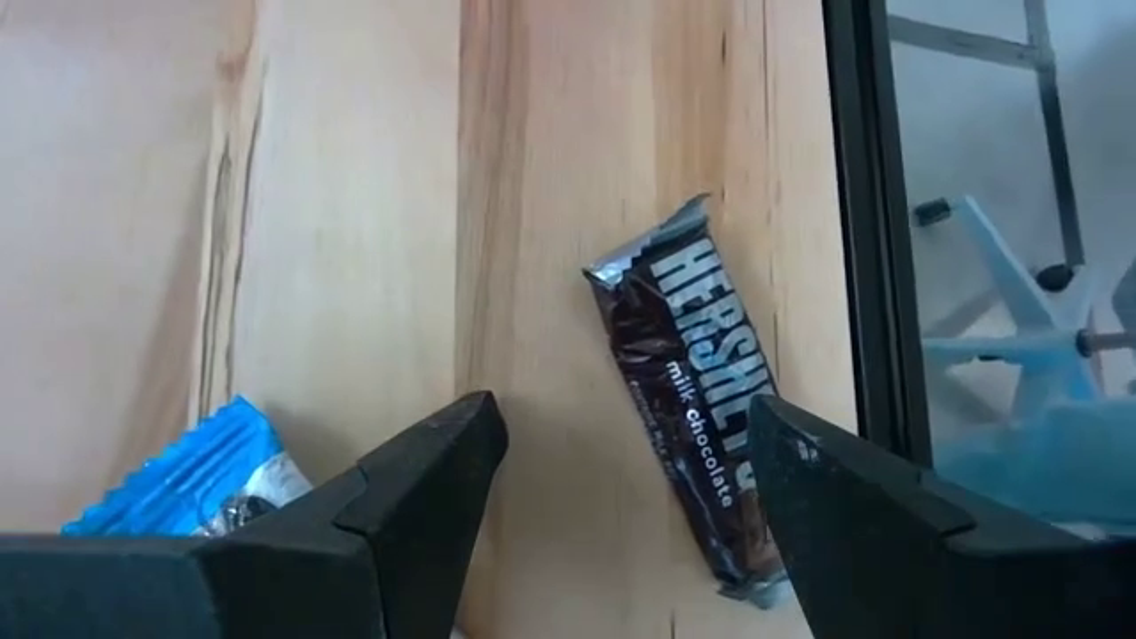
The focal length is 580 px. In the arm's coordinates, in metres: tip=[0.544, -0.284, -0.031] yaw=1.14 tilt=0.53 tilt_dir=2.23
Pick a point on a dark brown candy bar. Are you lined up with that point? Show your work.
Dark brown candy bar: at (671, 361)
Where the gripper would land: (604, 421)
Offset right in the image ≈ 0.011 m
Offset up in the image ≈ 0.012 m
Image right, in the arm's axes = (cos(yaw), sin(yaw)) = (cos(1.14), sin(1.14)) = (0.418, 0.909)
Image up, in the arm's axes = (-sin(yaw), cos(yaw)) = (-0.909, 0.418)
Move = offset right × image right + offset up × image up = 0.011 × (0.418, 0.909) + 0.012 × (-0.909, 0.418) = (-0.006, 0.015) m
Goal = tip + move = (0.544, -0.284) + (-0.006, 0.015) = (0.538, -0.269) m
Length of the move = √((-0.006)² + 0.015²) = 0.016 m
Lined up (within 0.02 m)? 0.016 < 0.02, so yes
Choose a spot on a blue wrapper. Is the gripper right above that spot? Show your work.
Blue wrapper: at (222, 476)
Where the gripper would land: (604, 421)
Offset right in the image ≈ -0.068 m
Offset up in the image ≈ -0.007 m
Image right, in the arm's axes = (cos(yaw), sin(yaw)) = (cos(1.14), sin(1.14)) = (0.418, 0.909)
Image up, in the arm's axes = (-sin(yaw), cos(yaw)) = (-0.909, 0.418)
Move = offset right × image right + offset up × image up = -0.068 × (0.418, 0.909) + (-0.007) × (-0.909, 0.418) = (-0.022, -0.065) m
Goal = tip + move = (0.544, -0.284) + (-0.022, -0.065) = (0.522, -0.349) m
Length of the move = √((-0.022)² + (-0.065)²) = 0.069 m
Lined up (within 0.02 m)? 0.069 ≥ 0.02, so no
